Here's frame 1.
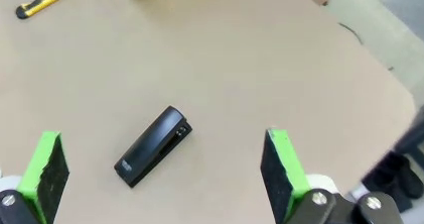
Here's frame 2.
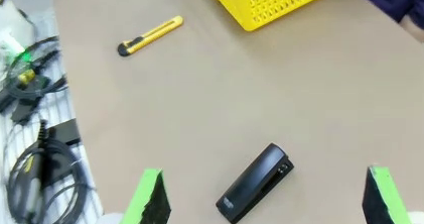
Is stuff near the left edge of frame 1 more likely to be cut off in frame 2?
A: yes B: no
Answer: B
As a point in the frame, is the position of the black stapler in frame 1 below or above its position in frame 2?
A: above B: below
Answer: A
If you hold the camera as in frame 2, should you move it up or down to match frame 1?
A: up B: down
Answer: B
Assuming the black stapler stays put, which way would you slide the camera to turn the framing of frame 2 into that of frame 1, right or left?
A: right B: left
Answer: A
